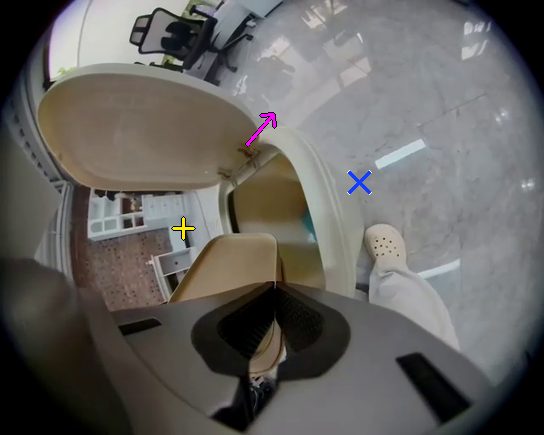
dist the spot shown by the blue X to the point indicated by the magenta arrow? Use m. 0.57
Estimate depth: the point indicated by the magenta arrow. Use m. 0.59
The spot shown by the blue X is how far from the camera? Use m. 0.41
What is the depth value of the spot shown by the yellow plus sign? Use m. 2.09
